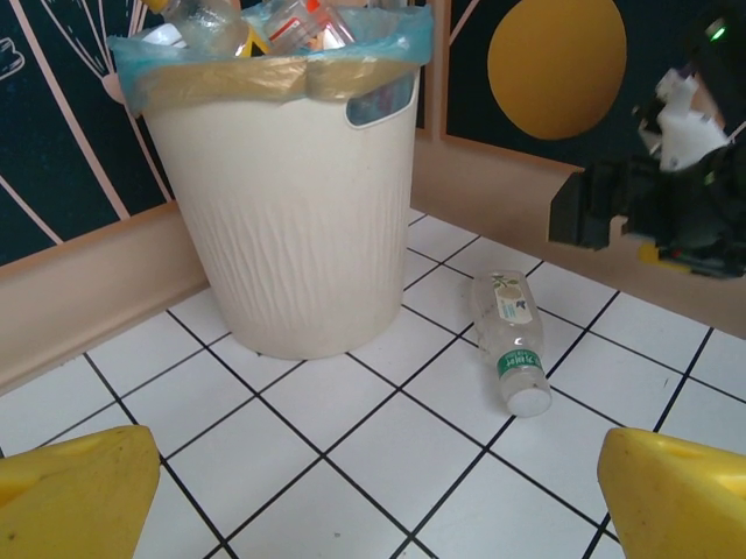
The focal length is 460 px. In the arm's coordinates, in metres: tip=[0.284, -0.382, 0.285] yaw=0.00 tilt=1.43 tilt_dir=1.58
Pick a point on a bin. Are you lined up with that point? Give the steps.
Bin: pixel (293, 210)
Where the gripper would land if lowered vertically: below the image
Gap right in the image ≈ -0.068 m
Gap up in the image ≈ 0.276 m
Image right, in the arm's axes = (cos(yaw), sin(yaw)) = (cos(0.00), sin(0.00)) = (1.000, 0.000)
Image up, in the arm's axes = (-sin(yaw), cos(yaw)) = (0.000, 1.000)
Move = gap right * image right + gap up * image up = -0.068 * (1.000, 0.000) + 0.276 * (0.000, 1.000) = (-0.068, 0.276) m
New position = tip + move = (0.284, -0.382) + (-0.068, 0.276) = (0.216, -0.106) m
Distance to move = sqrt((-0.068)^2 + 0.276^2) = 0.284 m
Lined up (within 0.02 m)? 0.284 >= 0.02, so no
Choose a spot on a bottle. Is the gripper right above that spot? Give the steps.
Bottle: pixel (513, 342)
Where the gripper would land if lowered vertically: below the image
Gap right in the image ≈ 0.123 m
Gap up in the image ≈ 0.270 m
Image right, in the arm's axes = (cos(yaw), sin(yaw)) = (cos(0.00), sin(0.00)) = (1.000, 0.000)
Image up, in the arm's axes = (-sin(yaw), cos(yaw)) = (0.000, 1.000)
Move = gap right * image right + gap up * image up = 0.123 * (1.000, 0.000) + 0.270 * (0.000, 1.000) = (0.123, 0.270) m
New position = tip + move = (0.284, -0.382) + (0.123, 0.270) = (0.407, -0.112) m
Distance to move = sqrt(0.123^2 + 0.270^2) = 0.297 m
Lined up (within 0.02 m)? 0.297 >= 0.02, so no
